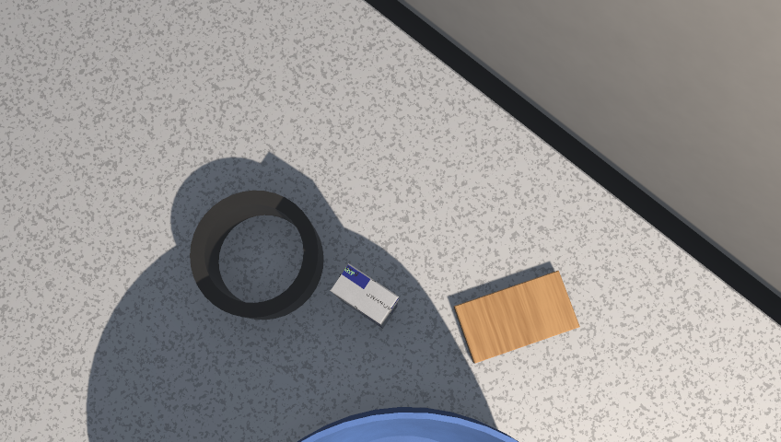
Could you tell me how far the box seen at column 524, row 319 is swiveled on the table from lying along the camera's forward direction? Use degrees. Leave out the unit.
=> 72
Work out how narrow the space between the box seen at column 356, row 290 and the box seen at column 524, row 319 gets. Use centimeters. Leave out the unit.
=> 5
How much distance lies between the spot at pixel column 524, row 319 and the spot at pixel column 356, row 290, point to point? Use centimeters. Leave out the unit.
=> 18
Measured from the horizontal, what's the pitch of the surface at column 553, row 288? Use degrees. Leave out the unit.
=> 0
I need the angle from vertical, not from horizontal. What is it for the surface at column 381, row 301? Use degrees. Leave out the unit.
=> 90
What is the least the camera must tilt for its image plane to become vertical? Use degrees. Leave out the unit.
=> 81
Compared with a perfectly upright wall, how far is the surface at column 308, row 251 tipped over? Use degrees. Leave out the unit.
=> 90
